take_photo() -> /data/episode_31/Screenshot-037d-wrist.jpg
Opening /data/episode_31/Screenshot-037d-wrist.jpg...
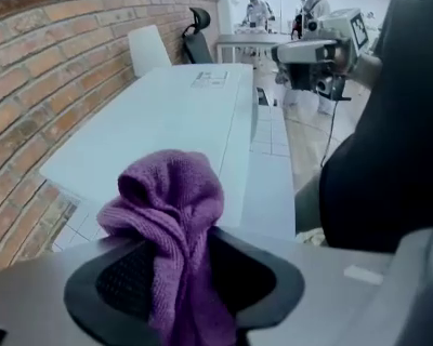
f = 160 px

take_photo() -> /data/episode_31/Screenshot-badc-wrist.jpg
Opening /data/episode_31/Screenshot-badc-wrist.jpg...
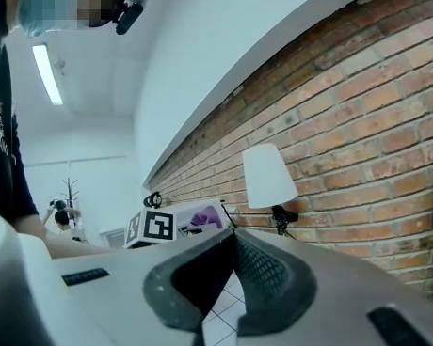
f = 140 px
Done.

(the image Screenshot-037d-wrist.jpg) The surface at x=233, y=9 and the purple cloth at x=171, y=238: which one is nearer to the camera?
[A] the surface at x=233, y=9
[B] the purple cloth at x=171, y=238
B
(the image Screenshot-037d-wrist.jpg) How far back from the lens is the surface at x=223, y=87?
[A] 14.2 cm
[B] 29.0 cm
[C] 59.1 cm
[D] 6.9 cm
B
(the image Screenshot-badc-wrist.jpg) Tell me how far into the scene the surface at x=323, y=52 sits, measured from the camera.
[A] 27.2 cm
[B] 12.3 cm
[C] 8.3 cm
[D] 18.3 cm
A
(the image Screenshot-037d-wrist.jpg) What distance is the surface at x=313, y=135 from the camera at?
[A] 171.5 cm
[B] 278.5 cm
A
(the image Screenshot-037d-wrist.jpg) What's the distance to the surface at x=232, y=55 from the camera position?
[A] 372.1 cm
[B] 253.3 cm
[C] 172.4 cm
B
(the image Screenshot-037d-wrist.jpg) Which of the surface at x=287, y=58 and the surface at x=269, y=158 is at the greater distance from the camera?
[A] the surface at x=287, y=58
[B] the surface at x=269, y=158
B
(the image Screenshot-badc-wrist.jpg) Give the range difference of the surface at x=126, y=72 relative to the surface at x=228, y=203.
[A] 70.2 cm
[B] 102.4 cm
B
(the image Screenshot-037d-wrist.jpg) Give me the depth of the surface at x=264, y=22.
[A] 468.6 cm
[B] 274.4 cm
B
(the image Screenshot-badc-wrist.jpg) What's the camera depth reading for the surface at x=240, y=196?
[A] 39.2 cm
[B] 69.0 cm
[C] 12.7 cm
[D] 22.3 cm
B
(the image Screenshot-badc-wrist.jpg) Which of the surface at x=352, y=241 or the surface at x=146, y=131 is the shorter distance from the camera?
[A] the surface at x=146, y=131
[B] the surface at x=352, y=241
B
